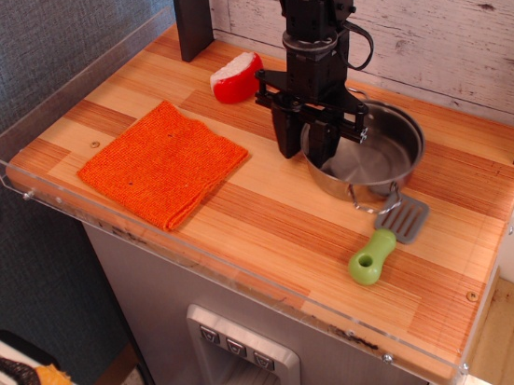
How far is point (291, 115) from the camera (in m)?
0.46
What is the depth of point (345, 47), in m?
0.43
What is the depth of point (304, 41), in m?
0.40
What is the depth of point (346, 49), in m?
0.44
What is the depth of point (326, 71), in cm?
42.1
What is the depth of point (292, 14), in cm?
39.5
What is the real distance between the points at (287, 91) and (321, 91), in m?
0.03
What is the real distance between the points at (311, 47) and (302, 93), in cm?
4.4
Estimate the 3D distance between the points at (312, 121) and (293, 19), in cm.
8.7
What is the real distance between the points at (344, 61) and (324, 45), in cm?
4.6
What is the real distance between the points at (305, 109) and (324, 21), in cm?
8.0
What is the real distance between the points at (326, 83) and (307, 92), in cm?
1.6
